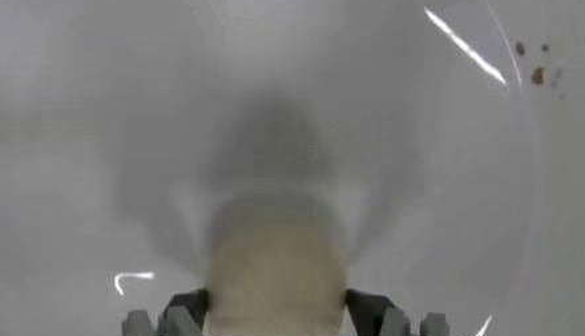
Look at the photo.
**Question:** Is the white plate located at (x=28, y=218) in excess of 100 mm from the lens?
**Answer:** yes

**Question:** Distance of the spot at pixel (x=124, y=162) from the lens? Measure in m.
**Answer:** 0.228

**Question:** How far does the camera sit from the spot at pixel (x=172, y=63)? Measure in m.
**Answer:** 0.233

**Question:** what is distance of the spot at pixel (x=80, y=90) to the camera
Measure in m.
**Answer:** 0.223

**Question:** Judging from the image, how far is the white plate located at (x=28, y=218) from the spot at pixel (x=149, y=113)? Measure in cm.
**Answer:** 8.3

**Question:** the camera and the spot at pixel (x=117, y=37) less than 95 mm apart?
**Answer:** no

